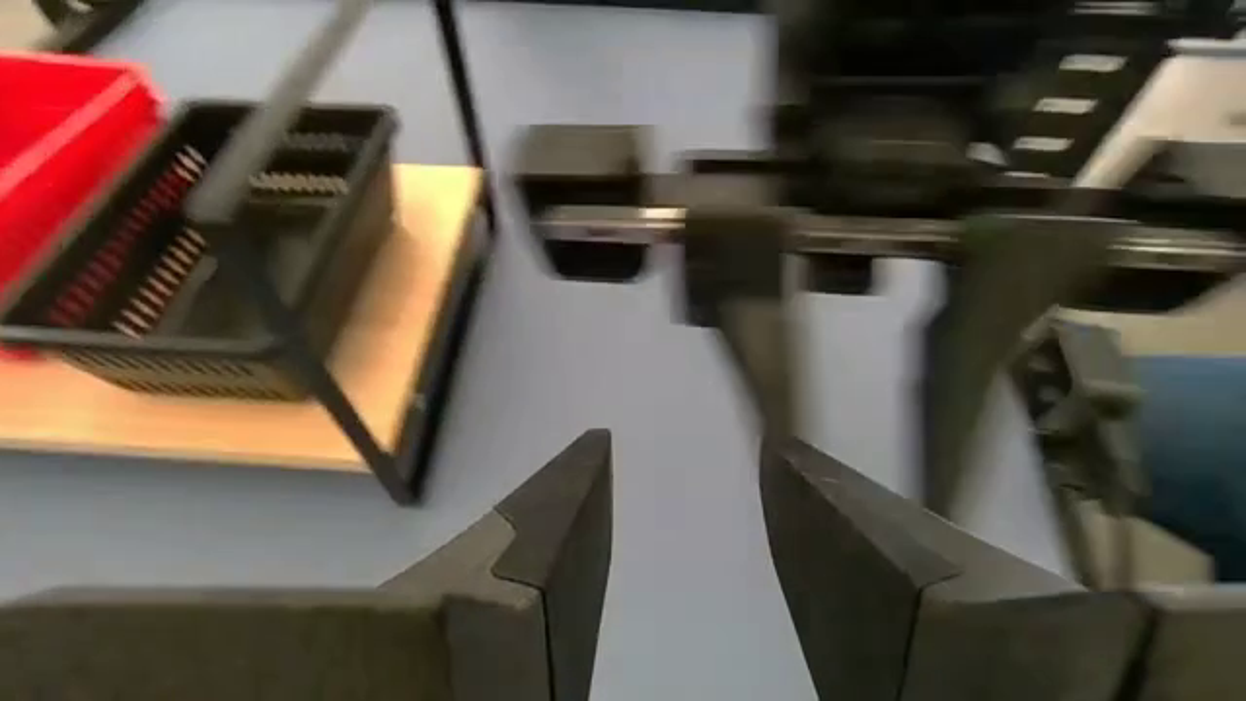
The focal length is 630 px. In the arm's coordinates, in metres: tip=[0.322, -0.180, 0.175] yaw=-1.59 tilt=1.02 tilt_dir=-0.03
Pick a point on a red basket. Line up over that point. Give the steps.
Red basket: pixel (59, 143)
Spot straight below the gripper: (647, 684)
Error right in the picture ≈ -0.258 m
Error up in the picture ≈ 0.190 m
Picture right, in the arm's axes = (cos(yaw), sin(yaw)) = (cos(-1.59), sin(-1.59)) = (-0.019, -1.000)
Picture up, in the arm's axes = (-sin(yaw), cos(yaw)) = (1.000, -0.019)
Move = error right * picture right + error up * picture up = -0.258 * (-0.019, -1.000) + 0.190 * (1.000, -0.019) = (0.195, 0.254) m
Target = tip + move = (0.322, -0.180) + (0.195, 0.254) = (0.517, 0.074) m
Distance to move = sqrt(0.195^2 + 0.254^2) = 0.320 m
Lined up to begin with (within 0.02 m)? 0.320 >= 0.02, so no
